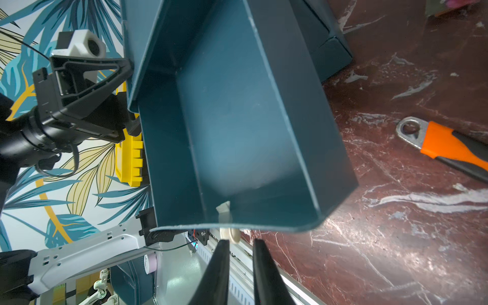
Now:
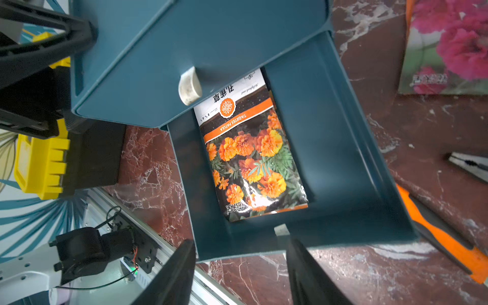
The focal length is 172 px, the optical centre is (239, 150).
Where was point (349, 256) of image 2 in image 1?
[386, 215]
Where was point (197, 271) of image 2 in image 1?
[241, 241]
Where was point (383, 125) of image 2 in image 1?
[414, 61]
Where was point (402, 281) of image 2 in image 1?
[459, 239]
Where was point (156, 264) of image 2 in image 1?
[210, 238]
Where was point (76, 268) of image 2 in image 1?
[153, 234]
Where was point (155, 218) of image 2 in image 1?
hidden
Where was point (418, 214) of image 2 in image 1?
[468, 152]
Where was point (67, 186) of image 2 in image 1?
[145, 177]
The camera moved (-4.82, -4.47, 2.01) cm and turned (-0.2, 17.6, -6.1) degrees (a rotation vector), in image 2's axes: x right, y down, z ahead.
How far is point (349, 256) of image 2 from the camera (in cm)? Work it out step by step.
Match in image 1: (386, 215)
Lens distortion: small, but non-square pixels can throw off triangulation
Depth by eye: about 22.6 cm
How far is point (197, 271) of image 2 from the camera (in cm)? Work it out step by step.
Match in image 1: (241, 241)
Lens distortion: small, but non-square pixels can throw off triangulation
Depth by eye: about 35.4 cm
